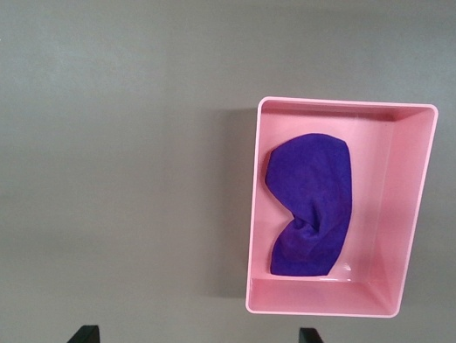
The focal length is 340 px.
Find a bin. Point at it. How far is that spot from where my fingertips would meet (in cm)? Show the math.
Where the fingertips would meet: at (202, 334), depth ~ 16.4 cm
Bin: at (406, 210), depth ~ 50.0 cm
Ahead = object depth - fingertip depth = 50.0 - 16.4 = 33.6 cm
Right of the fingertips ~ 28.1 cm
Down from the fingertips ~ -6.1 cm
Distance = sqrt(ahead**2 + right**2 + down**2) = sqrt(33.6**2 + 28.1**2 + (-6.1)**2) = 44.2 cm
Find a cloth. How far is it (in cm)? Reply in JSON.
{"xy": [314, 206], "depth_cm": 54.0}
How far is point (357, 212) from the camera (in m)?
0.587
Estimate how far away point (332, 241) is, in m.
0.569
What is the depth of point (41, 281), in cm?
62.7
